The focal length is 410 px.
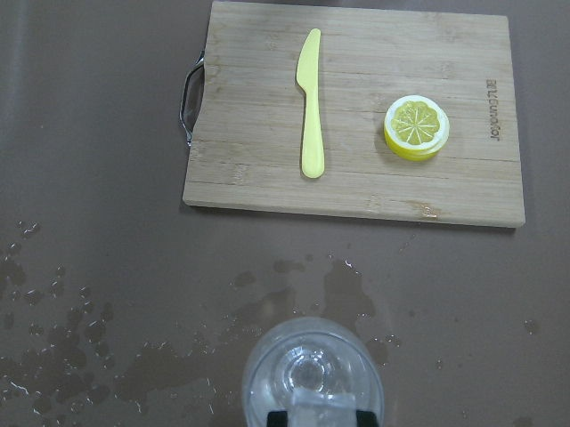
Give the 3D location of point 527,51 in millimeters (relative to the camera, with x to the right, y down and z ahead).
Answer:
(270, -180, 458)

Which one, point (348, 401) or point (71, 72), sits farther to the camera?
point (71, 72)

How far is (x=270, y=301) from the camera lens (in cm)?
39.0

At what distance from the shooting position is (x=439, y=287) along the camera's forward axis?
1.280 ft

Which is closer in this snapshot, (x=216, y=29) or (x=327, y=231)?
(x=327, y=231)

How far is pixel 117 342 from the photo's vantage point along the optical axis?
0.383 m

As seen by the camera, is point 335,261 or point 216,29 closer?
point 335,261

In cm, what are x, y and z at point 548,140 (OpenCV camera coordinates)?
(27.3, -7.4, 42.8)

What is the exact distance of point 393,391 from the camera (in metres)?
0.366

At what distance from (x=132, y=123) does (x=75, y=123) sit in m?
0.063

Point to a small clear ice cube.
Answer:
[311,412]

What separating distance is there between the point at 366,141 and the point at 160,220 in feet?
0.727

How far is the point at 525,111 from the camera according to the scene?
438 millimetres

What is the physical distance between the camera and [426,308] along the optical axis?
1.264ft

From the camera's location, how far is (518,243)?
0.400m

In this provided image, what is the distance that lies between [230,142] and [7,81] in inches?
10.72

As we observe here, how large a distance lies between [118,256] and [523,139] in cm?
43.1

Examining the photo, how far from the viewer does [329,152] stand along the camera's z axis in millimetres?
412
